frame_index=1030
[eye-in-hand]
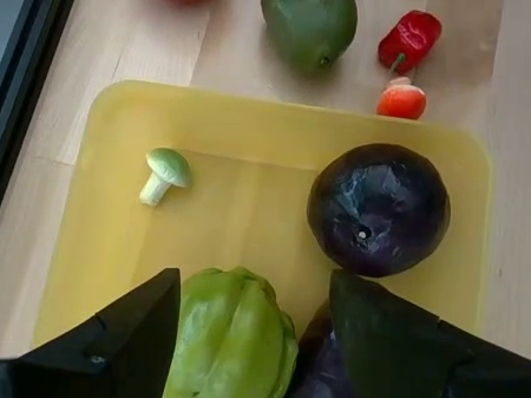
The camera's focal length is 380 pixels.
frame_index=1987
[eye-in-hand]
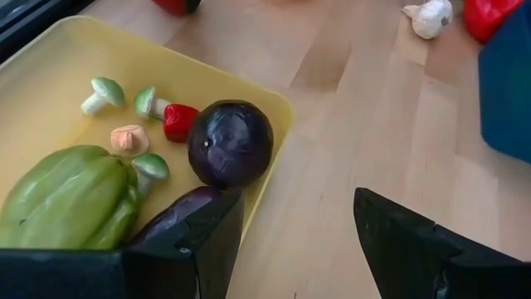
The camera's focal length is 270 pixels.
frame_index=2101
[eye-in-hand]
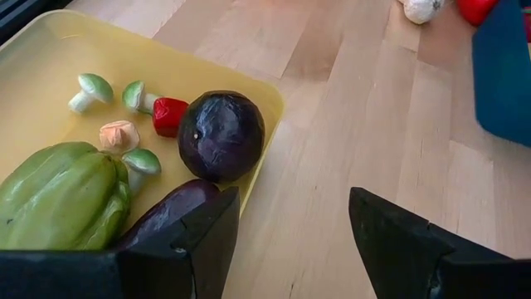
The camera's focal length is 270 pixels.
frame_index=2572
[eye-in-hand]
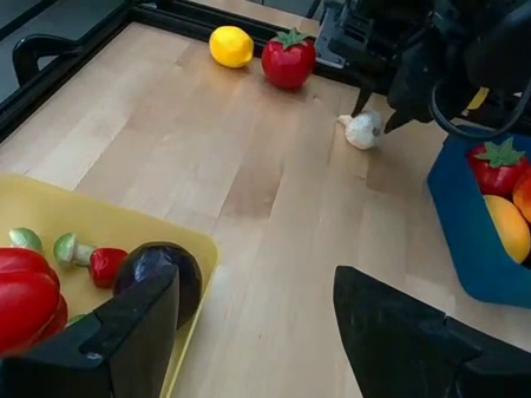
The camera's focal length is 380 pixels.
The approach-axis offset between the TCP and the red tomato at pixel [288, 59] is 42.7 centimeters.
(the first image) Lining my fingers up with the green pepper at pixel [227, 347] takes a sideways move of 0.9 centimeters left.
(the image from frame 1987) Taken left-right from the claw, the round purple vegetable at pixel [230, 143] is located 3.5 centimeters left.
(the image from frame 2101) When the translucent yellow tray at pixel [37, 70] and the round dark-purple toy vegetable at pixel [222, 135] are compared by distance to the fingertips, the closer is the round dark-purple toy vegetable.
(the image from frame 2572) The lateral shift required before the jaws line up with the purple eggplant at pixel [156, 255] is 5.8 centimeters left.
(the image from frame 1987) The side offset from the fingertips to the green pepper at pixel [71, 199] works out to 11.8 centimeters left.
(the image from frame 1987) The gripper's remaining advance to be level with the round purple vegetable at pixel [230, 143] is 7.4 centimeters.
